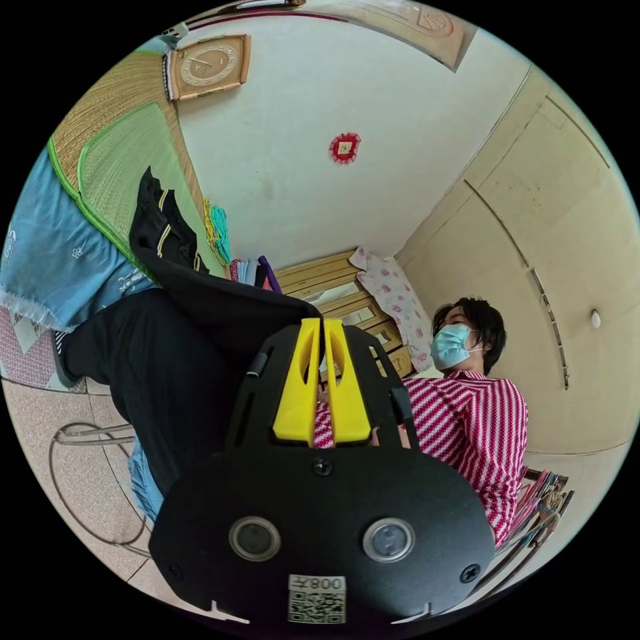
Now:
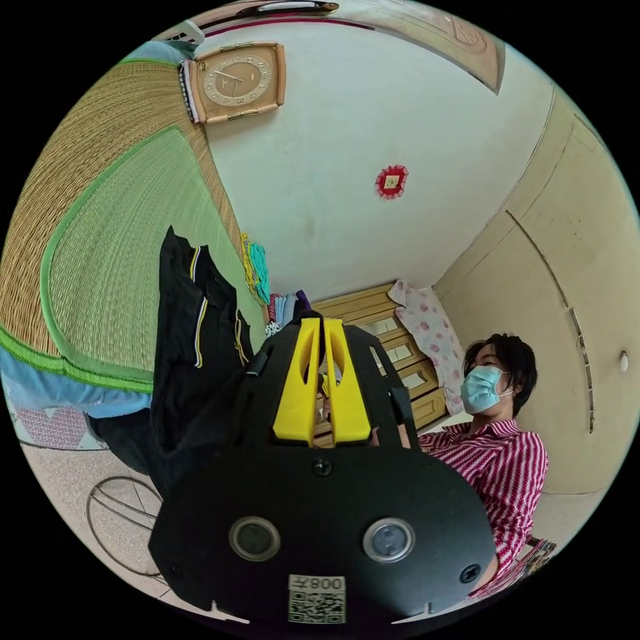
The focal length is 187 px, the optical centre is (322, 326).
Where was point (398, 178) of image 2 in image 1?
[351, 144]
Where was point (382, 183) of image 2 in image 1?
[335, 148]
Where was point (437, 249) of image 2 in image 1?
[395, 216]
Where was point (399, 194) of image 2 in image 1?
[352, 159]
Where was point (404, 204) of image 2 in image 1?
[358, 169]
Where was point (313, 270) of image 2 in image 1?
[273, 235]
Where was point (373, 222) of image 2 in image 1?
[328, 186]
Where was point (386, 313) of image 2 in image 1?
[347, 278]
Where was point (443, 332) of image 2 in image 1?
[405, 294]
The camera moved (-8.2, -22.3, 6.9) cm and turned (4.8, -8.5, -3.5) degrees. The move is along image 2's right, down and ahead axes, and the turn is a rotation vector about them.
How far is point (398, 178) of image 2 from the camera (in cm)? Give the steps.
In image 1: (351, 144)
Lens distortion: too large to triangulate
Depth ≈ 93.8 cm
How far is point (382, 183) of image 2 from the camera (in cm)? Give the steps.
In image 1: (335, 148)
Lens distortion: too large to triangulate
Depth ≈ 95.7 cm
